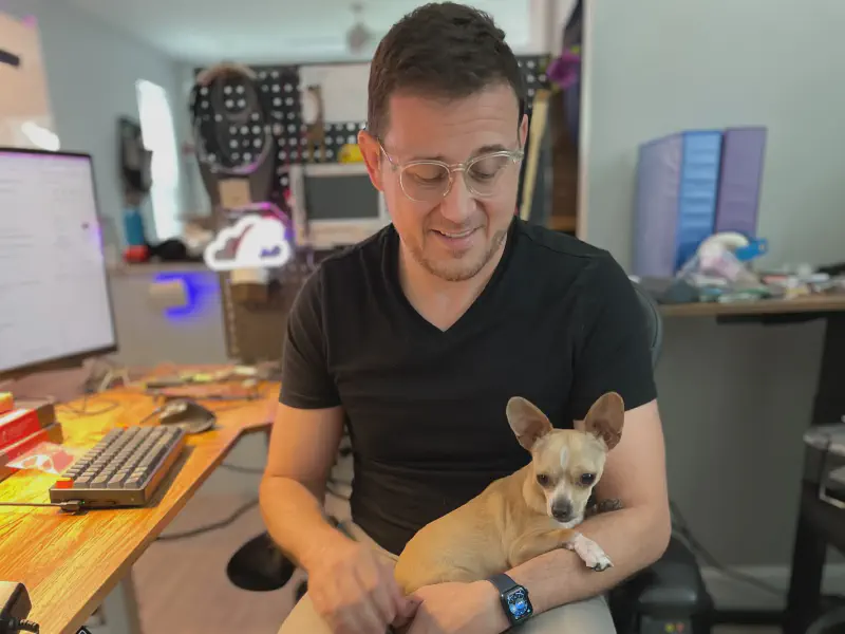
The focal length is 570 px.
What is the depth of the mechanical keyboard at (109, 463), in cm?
90.7
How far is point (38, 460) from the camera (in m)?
1.00
